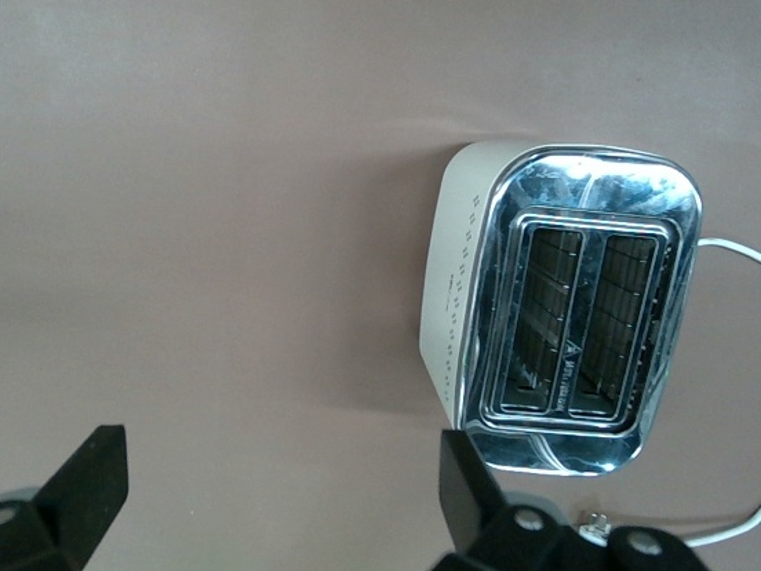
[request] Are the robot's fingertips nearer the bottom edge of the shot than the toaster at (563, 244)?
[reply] Yes.
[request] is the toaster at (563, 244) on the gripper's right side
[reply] Yes.
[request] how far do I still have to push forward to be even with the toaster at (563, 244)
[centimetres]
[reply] 22 cm.
